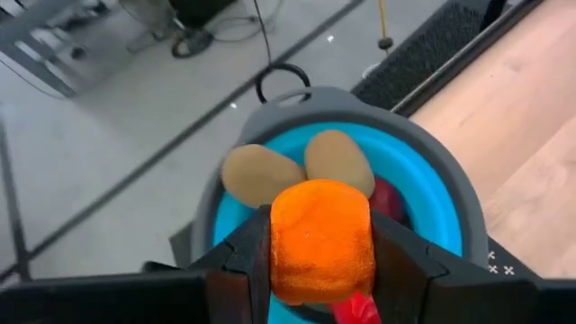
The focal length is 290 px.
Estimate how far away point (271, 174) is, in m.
0.215
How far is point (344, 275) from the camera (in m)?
0.086
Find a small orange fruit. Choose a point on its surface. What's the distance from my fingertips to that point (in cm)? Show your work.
Where the fingertips would meet: at (317, 215), depth: about 11.0 cm
Small orange fruit: at (321, 238), depth: about 9.0 cm
Forward = object depth - fingertip depth = 9.0 - 11.0 = -2.0 cm
Right of the fingertips: about 0.0 cm
Down from the fingertips: about 0.3 cm
Total distance = sqrt(forward^2 + right^2 + down^2) = sqrt((-2.0)^2 + 0.0^2 + 0.3^2) = 2.0 cm
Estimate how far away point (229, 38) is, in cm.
204.4
